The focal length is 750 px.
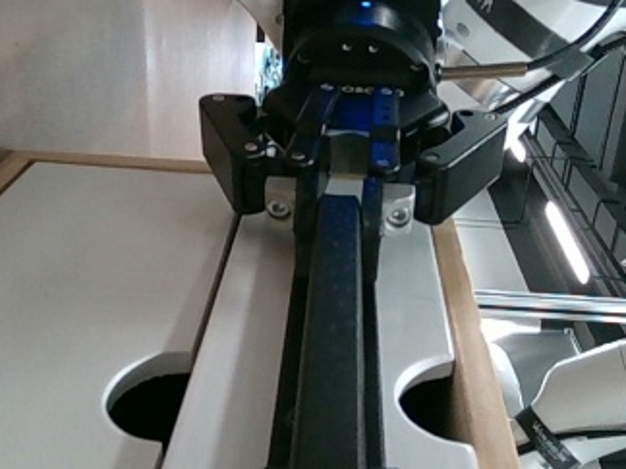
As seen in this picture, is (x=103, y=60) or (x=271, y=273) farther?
(x=103, y=60)

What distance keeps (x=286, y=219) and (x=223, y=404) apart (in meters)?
0.107

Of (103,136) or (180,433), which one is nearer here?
(180,433)

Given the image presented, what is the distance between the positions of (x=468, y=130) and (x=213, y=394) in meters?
0.150

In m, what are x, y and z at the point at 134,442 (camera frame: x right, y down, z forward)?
(-0.047, 0.056, 0.204)

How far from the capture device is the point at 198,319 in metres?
0.256

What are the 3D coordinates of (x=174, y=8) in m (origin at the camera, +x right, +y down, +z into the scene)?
(-0.126, -0.209, 0.703)

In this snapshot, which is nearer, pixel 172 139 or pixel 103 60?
pixel 103 60

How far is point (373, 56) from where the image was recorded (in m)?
0.293

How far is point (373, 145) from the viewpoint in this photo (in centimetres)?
27.3

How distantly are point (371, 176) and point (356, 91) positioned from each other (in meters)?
0.049

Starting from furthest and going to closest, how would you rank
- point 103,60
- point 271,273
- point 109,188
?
point 103,60 → point 109,188 → point 271,273

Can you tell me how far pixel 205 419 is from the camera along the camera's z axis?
0.210 metres

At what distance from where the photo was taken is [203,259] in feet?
0.958

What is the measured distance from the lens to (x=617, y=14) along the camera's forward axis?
0.433 metres

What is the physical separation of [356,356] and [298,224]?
86 mm

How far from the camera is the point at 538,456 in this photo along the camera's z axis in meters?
0.727

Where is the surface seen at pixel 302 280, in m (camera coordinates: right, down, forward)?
(-0.003, 0.015, 0.252)

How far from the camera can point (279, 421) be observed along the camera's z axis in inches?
7.99

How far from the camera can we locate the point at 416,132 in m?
0.295

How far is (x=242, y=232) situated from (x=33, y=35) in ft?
0.563

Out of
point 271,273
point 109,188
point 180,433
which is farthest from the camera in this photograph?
point 109,188

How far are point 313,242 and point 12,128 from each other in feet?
0.681
